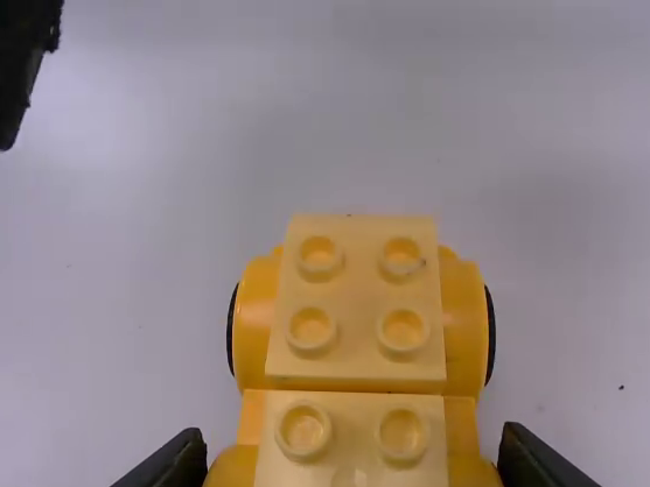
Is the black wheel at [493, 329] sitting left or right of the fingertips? right
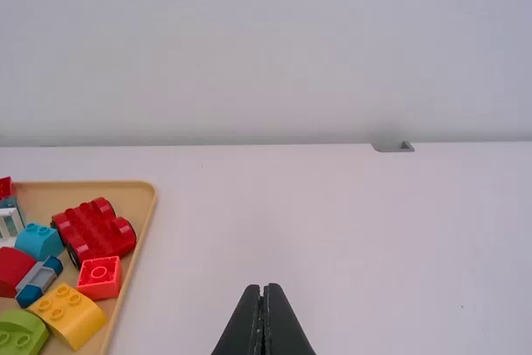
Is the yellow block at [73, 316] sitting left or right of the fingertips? left
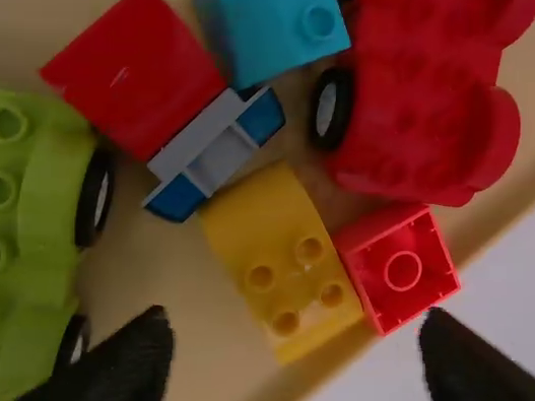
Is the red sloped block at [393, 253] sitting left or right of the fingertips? right
